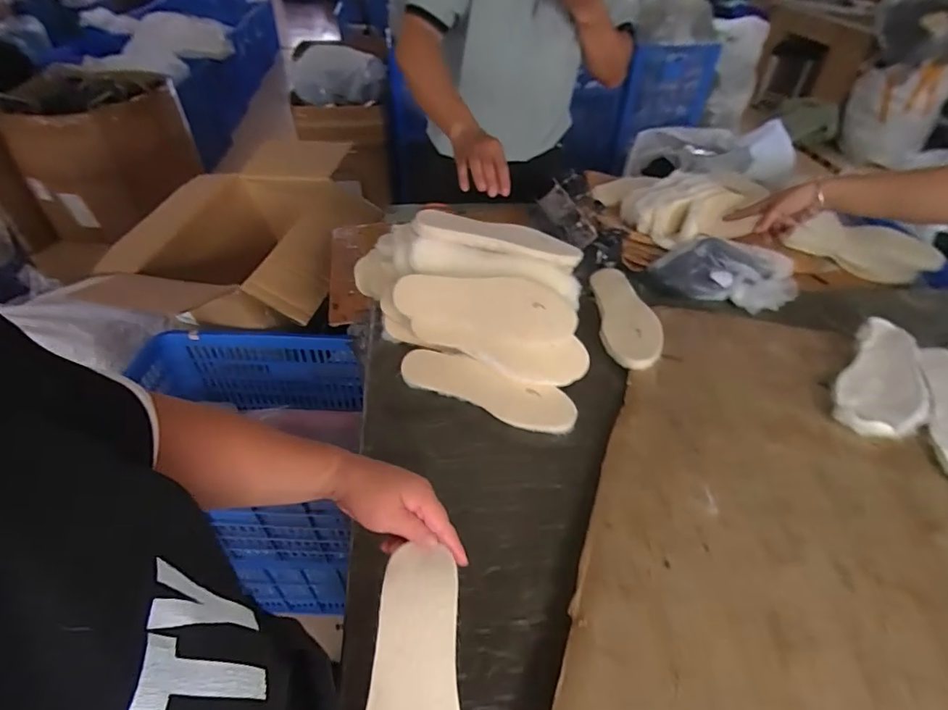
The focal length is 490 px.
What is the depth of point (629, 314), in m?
0.875
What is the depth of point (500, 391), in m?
0.754
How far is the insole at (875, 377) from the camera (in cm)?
72.4
